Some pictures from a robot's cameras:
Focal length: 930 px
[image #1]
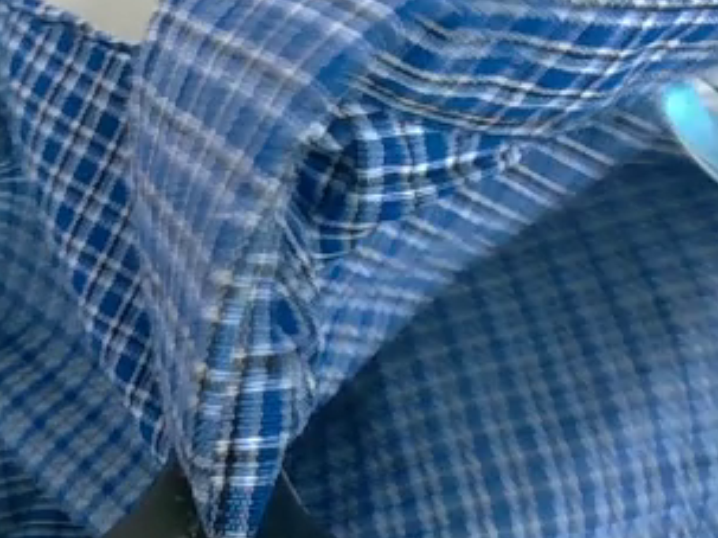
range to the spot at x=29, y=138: 181 mm
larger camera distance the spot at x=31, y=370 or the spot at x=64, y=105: the spot at x=31, y=370
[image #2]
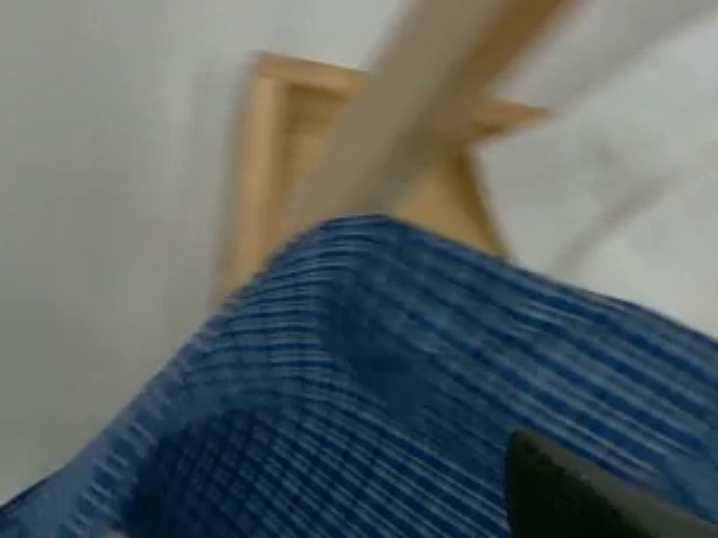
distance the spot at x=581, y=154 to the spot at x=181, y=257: 230 mm
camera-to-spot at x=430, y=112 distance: 267 mm
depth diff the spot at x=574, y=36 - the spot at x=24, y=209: 168 mm
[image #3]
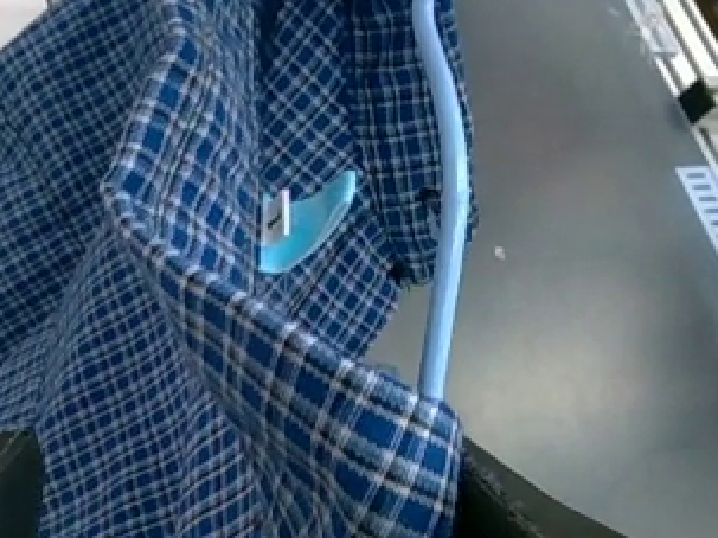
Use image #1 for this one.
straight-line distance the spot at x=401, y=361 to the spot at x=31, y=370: 97 mm
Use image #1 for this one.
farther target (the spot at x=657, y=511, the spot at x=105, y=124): the spot at x=657, y=511
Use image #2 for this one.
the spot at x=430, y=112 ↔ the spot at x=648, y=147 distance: 315 mm
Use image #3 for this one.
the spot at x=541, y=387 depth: 605 mm
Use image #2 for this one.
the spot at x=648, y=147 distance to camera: 549 mm
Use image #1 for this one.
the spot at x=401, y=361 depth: 198 mm
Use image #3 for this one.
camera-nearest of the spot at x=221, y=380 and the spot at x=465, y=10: the spot at x=221, y=380
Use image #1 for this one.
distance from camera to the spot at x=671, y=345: 209 mm
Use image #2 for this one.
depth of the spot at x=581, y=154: 543 mm
